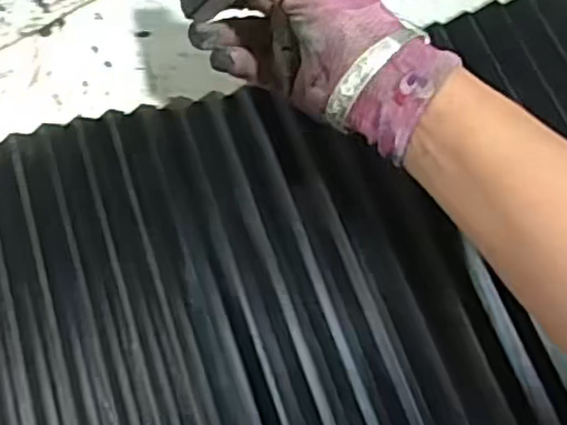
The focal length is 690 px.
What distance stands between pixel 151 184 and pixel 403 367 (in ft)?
0.563

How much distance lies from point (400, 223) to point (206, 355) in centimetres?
13.6

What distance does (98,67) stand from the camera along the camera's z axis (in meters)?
0.473

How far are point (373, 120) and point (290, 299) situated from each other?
114 mm

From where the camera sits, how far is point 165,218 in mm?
398

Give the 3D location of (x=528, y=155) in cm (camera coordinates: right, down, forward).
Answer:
(10.7, -2.7, 32.9)

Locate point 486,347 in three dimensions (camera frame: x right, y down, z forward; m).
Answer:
(0.108, 0.073, 0.415)

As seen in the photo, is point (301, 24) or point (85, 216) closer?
point (301, 24)

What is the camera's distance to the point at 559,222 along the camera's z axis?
1.057 feet

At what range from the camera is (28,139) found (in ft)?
1.303

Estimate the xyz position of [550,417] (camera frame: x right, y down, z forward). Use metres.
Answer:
(0.137, 0.106, 0.406)

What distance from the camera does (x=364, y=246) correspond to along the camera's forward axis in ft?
1.359

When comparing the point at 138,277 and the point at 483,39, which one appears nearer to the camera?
the point at 138,277

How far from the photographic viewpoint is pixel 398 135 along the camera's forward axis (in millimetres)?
350

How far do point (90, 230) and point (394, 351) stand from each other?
7.11 inches

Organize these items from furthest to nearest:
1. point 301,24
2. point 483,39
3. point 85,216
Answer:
point 483,39 > point 85,216 > point 301,24

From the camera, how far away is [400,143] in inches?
13.89

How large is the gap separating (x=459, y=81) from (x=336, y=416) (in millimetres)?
184

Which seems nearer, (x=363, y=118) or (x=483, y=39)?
(x=363, y=118)

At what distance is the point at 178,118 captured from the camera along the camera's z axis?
0.422 m

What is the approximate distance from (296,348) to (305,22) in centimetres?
17.7

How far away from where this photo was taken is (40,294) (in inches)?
14.61

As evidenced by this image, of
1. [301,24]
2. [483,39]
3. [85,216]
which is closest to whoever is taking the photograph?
[301,24]
